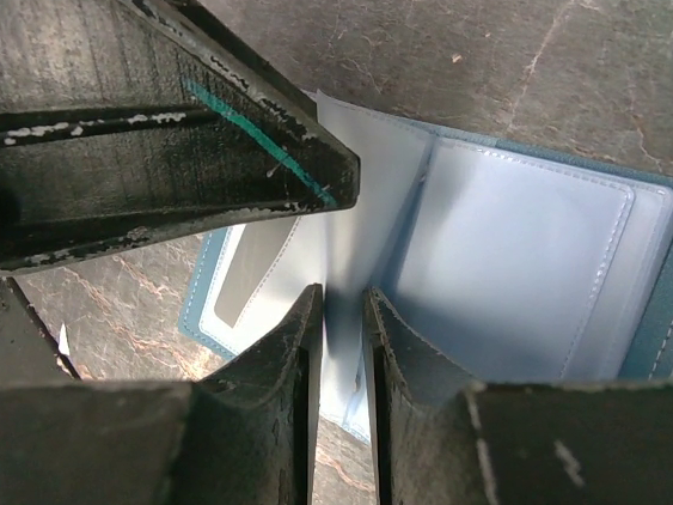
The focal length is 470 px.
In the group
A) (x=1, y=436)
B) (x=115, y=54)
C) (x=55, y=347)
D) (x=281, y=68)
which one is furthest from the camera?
(x=55, y=347)

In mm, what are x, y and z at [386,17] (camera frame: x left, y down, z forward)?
(-17, -78, 153)

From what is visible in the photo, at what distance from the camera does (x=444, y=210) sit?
13.8cm

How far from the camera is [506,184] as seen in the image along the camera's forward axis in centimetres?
13.0

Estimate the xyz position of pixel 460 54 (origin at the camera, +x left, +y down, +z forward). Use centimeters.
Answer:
(-3.8, -6.0, 14.0)

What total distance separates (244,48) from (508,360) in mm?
118

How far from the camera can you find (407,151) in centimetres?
14.4

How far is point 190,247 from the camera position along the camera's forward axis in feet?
0.663

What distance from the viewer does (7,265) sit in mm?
86

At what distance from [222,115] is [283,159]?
0.051 feet

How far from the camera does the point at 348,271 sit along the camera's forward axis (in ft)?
0.494

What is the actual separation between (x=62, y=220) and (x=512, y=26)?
0.127 m

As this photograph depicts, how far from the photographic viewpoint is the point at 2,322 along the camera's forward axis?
0.286 m

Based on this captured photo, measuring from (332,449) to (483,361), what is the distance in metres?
0.066

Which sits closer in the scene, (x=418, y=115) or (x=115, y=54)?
(x=115, y=54)

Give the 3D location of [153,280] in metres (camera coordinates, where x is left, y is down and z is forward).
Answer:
(0.083, 0.013, 0.215)

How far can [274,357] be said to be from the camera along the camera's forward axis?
9.1cm

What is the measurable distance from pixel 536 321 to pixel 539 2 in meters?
0.089

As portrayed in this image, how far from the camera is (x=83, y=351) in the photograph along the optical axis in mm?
245

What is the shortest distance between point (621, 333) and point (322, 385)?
9.1cm

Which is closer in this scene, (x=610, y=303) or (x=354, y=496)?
(x=610, y=303)

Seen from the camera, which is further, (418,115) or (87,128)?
(418,115)

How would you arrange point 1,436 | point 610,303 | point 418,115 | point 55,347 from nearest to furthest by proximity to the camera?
point 1,436 → point 610,303 → point 418,115 → point 55,347
